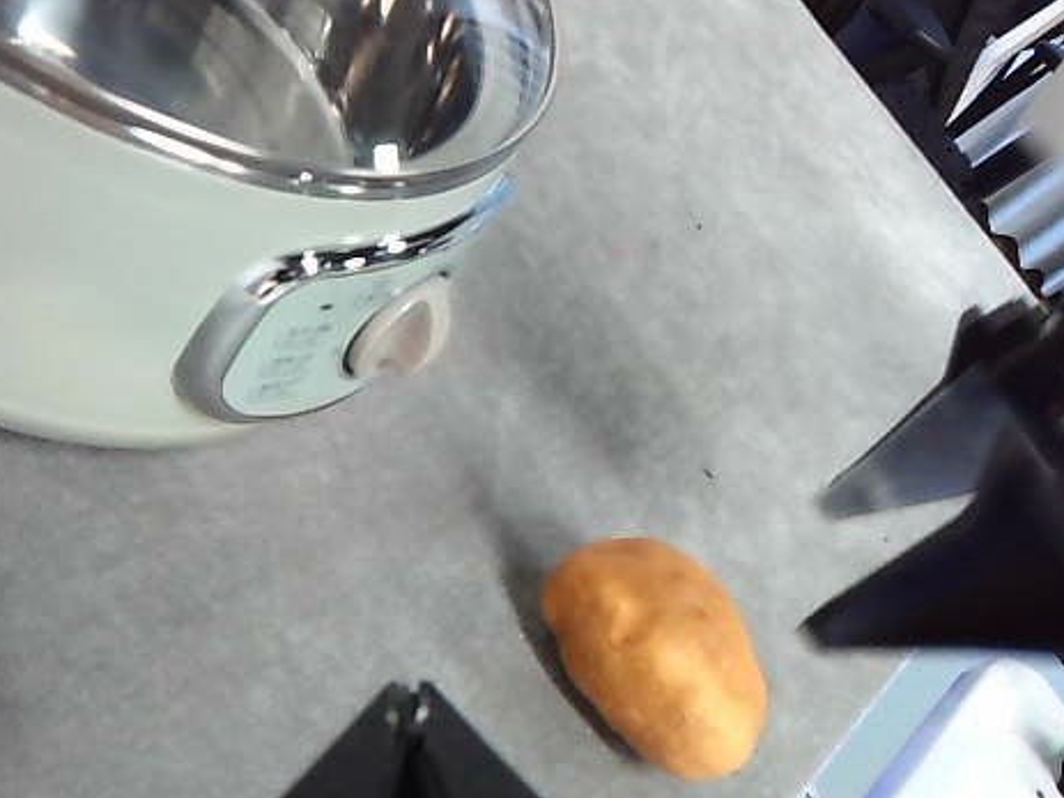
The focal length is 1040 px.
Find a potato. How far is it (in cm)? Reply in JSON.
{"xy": [660, 656], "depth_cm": 36.0}
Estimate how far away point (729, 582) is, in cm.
47.0
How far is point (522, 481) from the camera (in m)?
0.432
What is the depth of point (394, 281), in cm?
27.6
